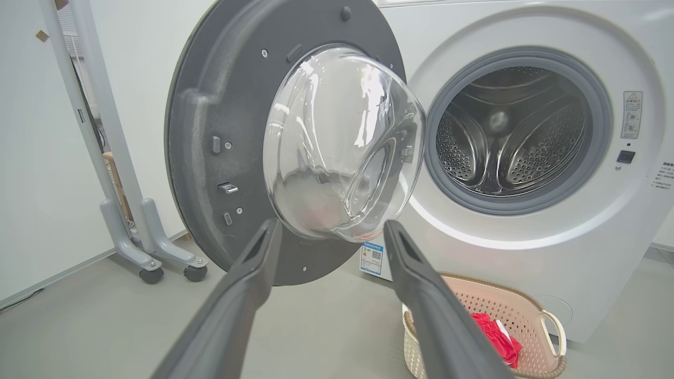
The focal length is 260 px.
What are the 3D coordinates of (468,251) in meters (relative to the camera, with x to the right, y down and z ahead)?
(0.304, 0.117, 0.600)

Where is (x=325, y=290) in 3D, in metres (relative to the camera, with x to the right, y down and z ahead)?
(-0.034, 0.228, 0.656)

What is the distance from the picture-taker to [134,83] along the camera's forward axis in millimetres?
680

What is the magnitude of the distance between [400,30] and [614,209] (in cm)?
52.8

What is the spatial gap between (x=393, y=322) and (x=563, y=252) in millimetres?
385

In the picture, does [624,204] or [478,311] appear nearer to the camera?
[624,204]

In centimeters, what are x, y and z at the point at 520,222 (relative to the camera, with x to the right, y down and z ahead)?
(38.7, 4.6, 53.9)

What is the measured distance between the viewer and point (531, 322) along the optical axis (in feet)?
1.575

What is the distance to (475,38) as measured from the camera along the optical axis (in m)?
0.474

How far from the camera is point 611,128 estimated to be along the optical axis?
424 millimetres

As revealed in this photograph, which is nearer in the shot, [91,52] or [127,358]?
[127,358]

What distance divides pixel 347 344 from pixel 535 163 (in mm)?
535

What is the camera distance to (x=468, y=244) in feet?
1.947

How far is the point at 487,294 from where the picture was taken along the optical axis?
1.916 feet

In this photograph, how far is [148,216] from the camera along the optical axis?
2.462 feet

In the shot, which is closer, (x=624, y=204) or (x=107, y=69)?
(x=624, y=204)

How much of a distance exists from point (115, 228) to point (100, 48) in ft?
1.581

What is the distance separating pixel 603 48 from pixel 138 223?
3.707 ft

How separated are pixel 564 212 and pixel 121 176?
1.101 m

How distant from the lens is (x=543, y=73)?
17.83 inches

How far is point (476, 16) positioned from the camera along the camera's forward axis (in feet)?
1.467
